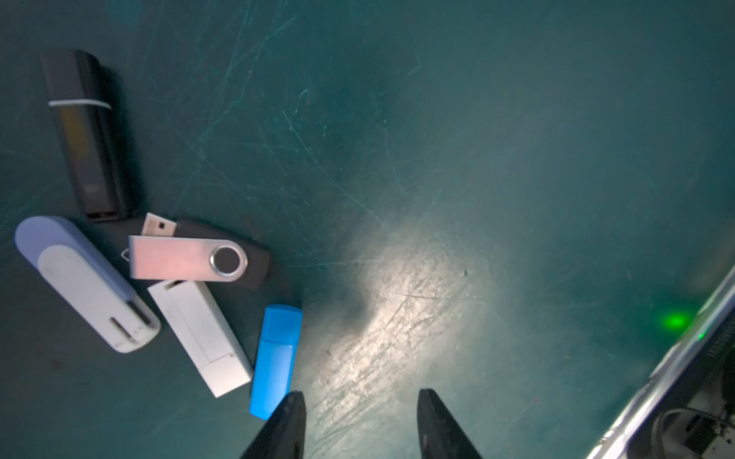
need to line up on the usb flash drive at [121, 330], how much each way
=> Left: 10.3 cm; up: 0.7 cm.
How far should you strafe to line up with the dark flash drive at [72, 69]?
=> Left: 10.5 cm.
What distance is the dark flash drive at [72, 69] from the camera at?
=> ~9.3 cm.
